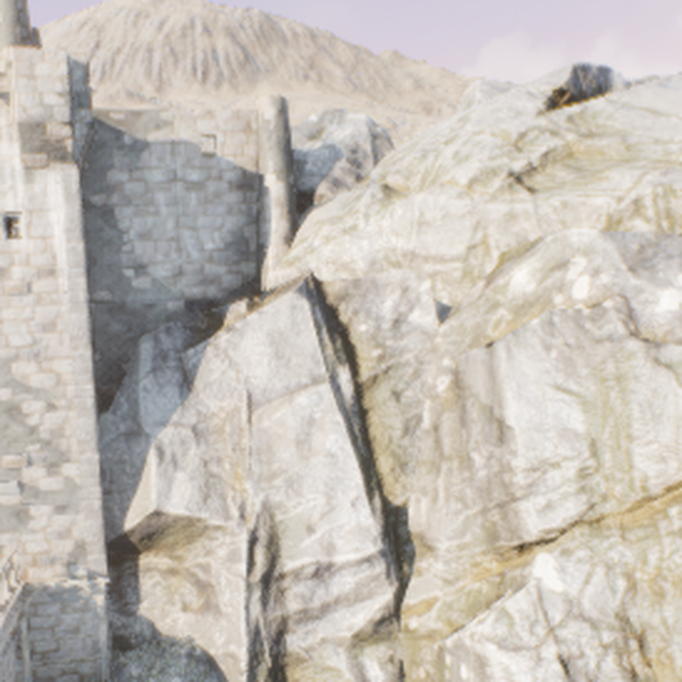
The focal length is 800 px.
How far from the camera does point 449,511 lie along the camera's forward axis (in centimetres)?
2065

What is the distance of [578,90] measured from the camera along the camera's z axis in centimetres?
3052

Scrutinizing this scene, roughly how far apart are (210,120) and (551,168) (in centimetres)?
1065

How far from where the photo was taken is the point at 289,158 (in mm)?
27117

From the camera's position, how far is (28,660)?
21016mm

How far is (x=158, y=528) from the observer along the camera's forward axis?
74.1 ft

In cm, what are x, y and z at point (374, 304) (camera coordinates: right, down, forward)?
(87, -94, 2493)

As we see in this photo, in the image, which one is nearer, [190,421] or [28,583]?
[28,583]

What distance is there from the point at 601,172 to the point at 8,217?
17040 millimetres

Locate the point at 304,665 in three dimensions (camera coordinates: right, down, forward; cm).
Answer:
(-99, 877, 2042)

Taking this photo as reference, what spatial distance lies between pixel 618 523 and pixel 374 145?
16.7 m

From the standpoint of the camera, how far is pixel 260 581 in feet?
69.9

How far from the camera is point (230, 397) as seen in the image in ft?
79.4

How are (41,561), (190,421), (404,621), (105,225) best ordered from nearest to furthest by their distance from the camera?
(404,621) < (41,561) < (190,421) < (105,225)

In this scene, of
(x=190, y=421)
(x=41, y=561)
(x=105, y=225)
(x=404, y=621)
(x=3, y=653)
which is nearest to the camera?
(x=3, y=653)

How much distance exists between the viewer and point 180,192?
2650cm

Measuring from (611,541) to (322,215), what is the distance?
1415 cm

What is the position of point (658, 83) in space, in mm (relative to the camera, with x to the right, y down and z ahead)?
(9515, -7612, 27619)

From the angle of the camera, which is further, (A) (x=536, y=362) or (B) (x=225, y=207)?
(B) (x=225, y=207)

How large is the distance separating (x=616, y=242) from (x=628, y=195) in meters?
2.68

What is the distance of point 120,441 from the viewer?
24.3 metres

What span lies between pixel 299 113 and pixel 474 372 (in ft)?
184
